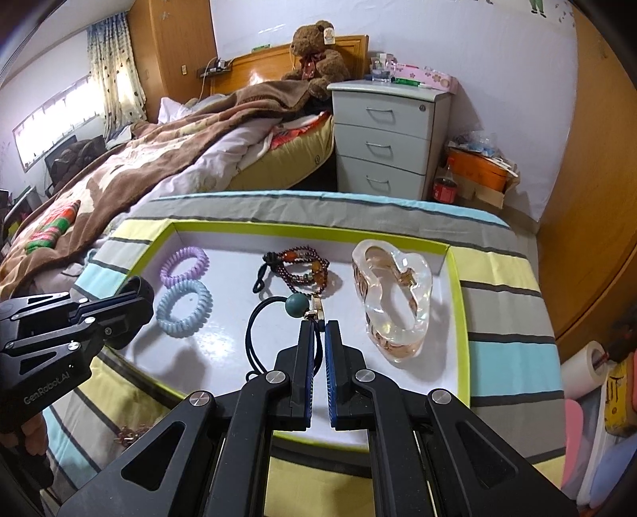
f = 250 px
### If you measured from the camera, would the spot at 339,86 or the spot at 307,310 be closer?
That would be the spot at 307,310.

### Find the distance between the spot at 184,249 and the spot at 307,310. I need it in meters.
0.179 m

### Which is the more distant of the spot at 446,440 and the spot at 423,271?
The spot at 423,271 is more distant.

